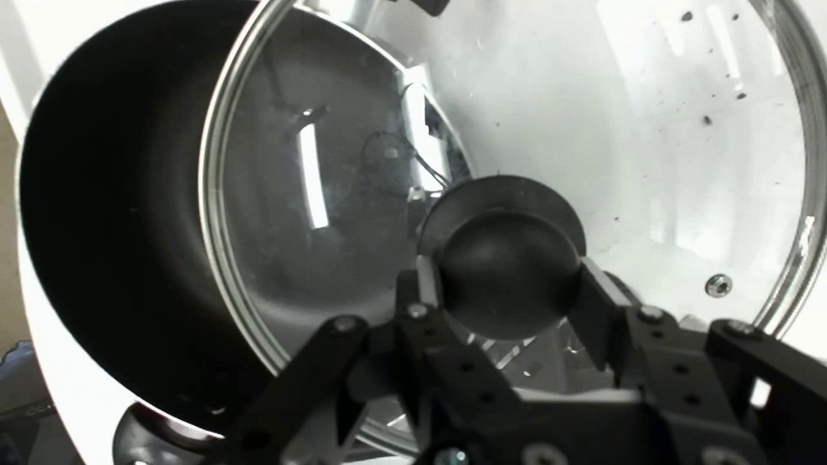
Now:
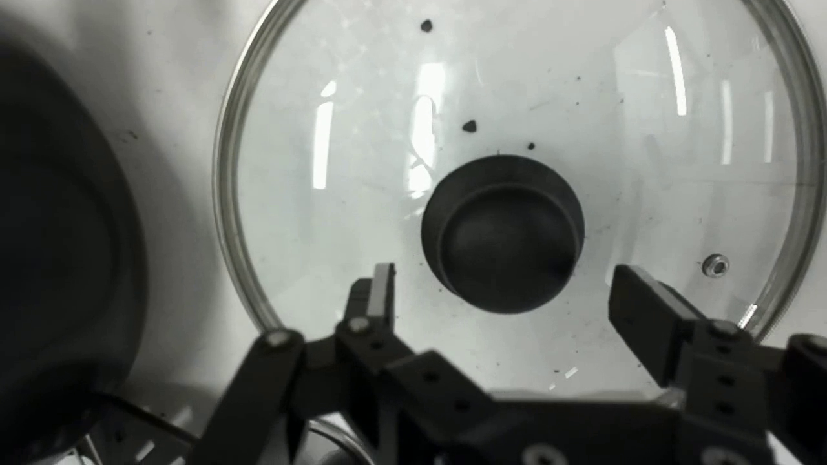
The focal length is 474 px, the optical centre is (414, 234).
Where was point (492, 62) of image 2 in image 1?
out of view
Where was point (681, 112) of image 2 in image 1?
out of view
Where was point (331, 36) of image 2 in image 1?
out of view
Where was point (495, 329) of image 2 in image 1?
[726, 165]
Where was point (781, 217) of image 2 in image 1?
out of view
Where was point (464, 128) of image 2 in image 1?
[681, 20]
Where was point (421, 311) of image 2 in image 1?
[666, 168]
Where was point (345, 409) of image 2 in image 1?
on the gripper
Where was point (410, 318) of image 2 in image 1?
[658, 175]
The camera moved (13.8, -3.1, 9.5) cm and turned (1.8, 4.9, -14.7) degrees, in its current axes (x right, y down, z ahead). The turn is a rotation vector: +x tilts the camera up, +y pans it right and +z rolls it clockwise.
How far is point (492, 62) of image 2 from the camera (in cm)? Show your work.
Same point in image 1: out of view, so can't triangulate
Depth by eye: about 19.7 cm
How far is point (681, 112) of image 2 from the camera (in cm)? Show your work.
Same point in image 1: out of view, so can't triangulate
Depth by eye: about 19.7 cm
